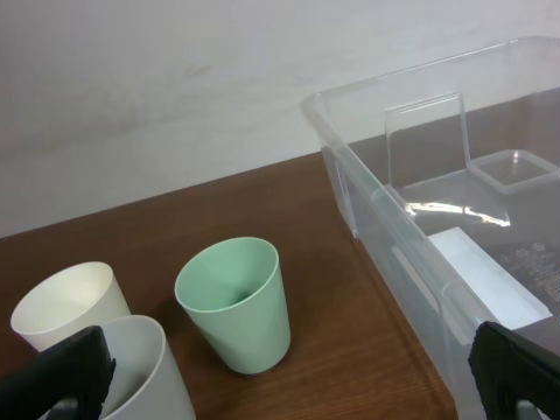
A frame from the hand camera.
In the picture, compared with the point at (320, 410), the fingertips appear higher.
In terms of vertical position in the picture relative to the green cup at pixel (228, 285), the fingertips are further down.
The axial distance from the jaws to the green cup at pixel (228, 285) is 18.5cm.
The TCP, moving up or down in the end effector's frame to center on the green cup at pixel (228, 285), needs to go 12.2cm down.
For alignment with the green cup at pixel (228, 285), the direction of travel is left.
